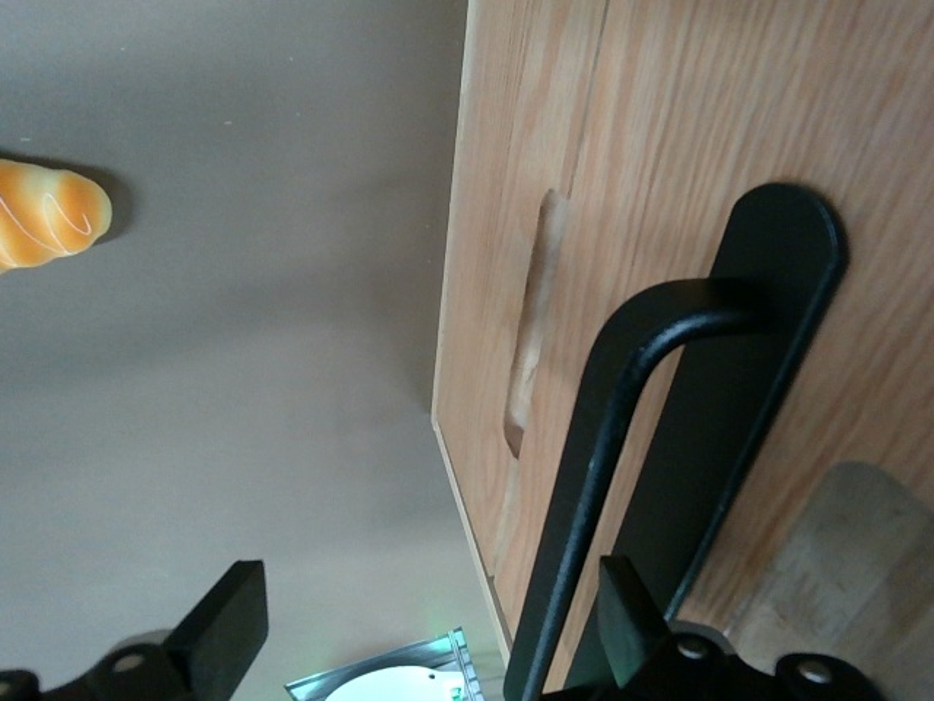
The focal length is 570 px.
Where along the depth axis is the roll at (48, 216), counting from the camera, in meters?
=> 0.280m
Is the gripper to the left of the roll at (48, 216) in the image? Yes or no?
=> No
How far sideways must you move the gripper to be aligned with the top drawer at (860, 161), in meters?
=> 0.077m right
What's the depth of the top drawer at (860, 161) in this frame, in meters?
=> 0.095m
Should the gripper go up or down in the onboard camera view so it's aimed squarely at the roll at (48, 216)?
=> Up
